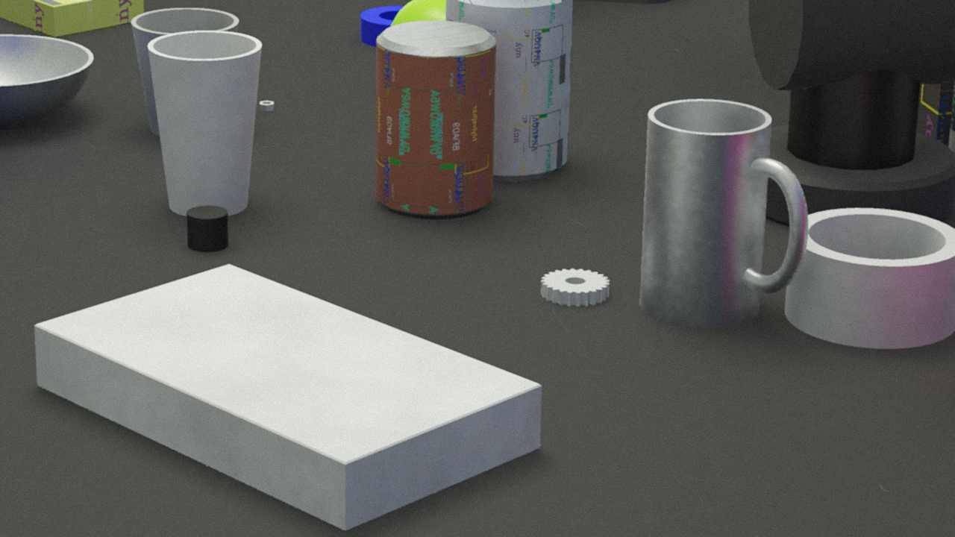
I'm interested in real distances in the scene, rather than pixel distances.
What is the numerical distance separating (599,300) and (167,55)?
12.15 inches

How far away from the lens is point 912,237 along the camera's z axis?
1.381 meters

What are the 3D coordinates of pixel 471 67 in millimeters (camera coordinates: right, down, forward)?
(-3, -123, 1479)

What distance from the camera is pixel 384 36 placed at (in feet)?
4.906

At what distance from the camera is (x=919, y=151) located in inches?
60.80

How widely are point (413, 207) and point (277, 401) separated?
0.369m

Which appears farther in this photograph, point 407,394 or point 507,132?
point 507,132

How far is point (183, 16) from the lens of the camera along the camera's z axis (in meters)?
1.685

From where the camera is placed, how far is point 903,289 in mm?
1311

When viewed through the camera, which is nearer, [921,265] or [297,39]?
[921,265]

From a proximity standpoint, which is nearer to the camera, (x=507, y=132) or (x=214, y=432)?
(x=214, y=432)

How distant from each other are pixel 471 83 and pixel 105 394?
0.372m

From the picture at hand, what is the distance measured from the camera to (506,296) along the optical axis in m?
1.387

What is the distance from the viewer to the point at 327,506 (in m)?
1.107

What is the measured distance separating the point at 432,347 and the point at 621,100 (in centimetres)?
58.1

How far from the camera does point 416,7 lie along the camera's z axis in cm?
174.1

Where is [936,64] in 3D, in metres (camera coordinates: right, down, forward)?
(0.281, -0.125, 1.488)
